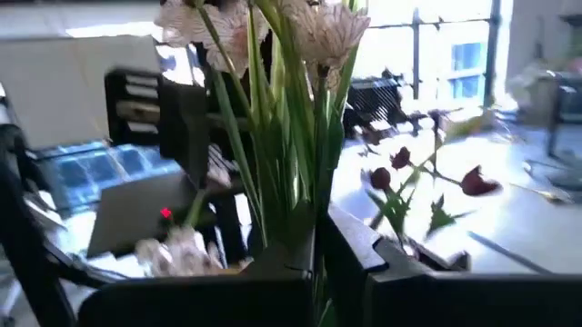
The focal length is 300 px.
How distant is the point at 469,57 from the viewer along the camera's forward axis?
427.7cm

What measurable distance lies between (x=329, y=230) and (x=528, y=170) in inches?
156.71

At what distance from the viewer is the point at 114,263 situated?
0.817 m

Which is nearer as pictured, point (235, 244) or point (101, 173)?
point (235, 244)

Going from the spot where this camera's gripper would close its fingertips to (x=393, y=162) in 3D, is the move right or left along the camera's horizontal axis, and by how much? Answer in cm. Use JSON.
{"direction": "right", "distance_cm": 15.5}

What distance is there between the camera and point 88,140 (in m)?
2.788

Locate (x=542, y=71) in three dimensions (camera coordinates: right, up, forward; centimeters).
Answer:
(305.2, 115.3, 363.4)

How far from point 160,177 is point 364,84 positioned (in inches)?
69.50

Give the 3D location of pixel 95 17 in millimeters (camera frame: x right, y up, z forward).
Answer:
(-2031, 1470, 2933)

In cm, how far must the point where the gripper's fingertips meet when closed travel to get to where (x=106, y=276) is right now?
53.8

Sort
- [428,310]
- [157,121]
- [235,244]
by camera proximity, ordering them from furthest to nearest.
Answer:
[235,244] > [157,121] > [428,310]

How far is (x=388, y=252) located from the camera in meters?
0.068

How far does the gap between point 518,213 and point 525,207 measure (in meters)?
0.141

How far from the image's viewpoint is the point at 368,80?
2420 mm

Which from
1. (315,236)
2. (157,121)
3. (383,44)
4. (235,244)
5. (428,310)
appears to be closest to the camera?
(428,310)

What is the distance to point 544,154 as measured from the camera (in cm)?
345.1

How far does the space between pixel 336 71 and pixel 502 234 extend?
2.686m

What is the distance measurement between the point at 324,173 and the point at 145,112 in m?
0.158

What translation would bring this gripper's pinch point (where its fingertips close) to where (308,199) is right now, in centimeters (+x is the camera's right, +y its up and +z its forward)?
(-0.6, 0.5, 0.0)

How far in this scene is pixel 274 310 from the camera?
3.6 centimetres

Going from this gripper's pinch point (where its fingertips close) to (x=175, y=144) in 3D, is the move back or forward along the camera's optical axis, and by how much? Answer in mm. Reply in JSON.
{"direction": "forward", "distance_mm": 94}

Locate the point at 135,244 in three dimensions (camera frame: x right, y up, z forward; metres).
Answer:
(-0.457, -0.229, 0.827)

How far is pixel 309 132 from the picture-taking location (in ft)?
0.354

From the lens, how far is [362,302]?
0.064m

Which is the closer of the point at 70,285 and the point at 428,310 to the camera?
the point at 428,310

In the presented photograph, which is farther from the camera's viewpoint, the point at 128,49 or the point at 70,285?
the point at 128,49

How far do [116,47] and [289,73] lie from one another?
3391mm
